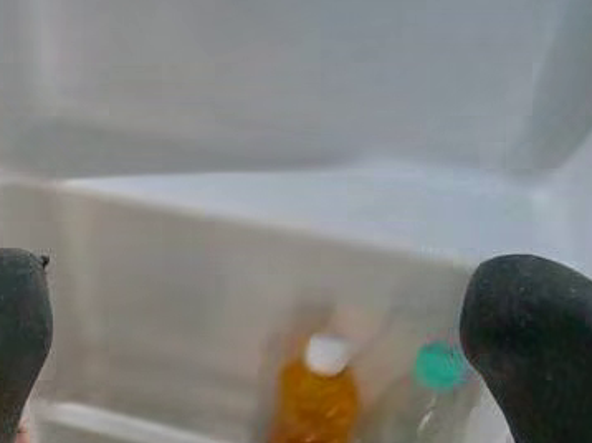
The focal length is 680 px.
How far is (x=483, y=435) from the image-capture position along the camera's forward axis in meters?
0.48

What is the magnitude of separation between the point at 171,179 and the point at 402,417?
10.23 inches

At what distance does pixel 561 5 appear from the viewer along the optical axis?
32.3 cm

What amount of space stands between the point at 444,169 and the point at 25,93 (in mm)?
234

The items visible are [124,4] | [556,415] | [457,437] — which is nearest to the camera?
[556,415]

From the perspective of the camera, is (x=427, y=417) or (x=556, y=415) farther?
(x=427, y=417)

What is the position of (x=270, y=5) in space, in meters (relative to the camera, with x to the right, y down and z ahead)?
(-0.014, -0.108, 0.341)

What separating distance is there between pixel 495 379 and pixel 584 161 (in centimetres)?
30.0

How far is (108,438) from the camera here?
1.672 feet

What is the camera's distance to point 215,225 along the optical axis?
38.2cm

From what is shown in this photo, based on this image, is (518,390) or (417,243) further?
(417,243)

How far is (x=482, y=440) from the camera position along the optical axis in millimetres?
479

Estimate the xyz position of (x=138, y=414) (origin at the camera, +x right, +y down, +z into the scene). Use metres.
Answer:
(-0.129, 0.158, 0.535)

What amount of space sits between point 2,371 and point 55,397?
45.1cm

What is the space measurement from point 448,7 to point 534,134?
0.279ft

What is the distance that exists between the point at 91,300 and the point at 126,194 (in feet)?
0.46

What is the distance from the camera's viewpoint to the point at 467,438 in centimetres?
48.9

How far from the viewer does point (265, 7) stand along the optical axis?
34.2cm

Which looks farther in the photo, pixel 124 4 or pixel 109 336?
pixel 109 336

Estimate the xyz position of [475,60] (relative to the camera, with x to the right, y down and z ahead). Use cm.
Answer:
(8.8, -8.0, 34.9)

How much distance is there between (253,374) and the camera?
0.51 metres

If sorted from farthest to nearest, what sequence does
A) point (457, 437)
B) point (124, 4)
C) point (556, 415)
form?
point (457, 437) > point (124, 4) > point (556, 415)

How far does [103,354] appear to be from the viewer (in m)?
0.53
